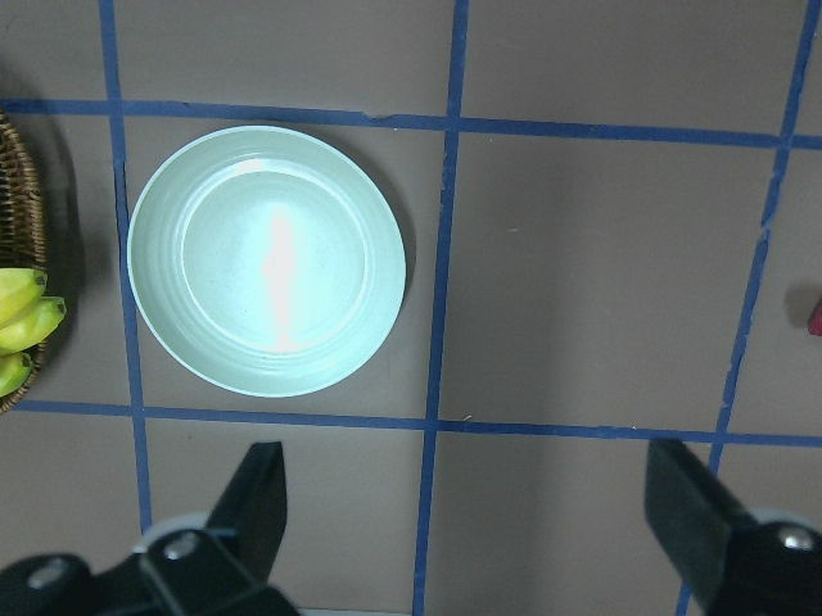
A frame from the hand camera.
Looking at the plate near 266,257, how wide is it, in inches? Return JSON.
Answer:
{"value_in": 7.8}
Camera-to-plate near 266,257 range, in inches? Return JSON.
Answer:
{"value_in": 17.7}
